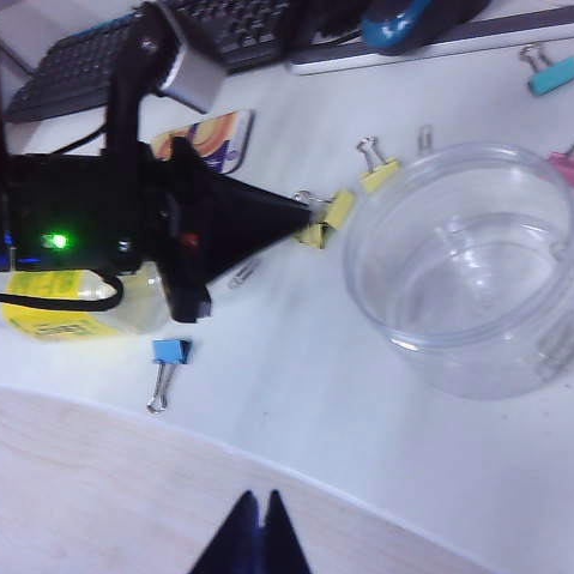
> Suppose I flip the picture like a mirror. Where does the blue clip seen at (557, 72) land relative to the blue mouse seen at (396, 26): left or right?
left
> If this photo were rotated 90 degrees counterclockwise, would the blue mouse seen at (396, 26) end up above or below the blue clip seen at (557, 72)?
below
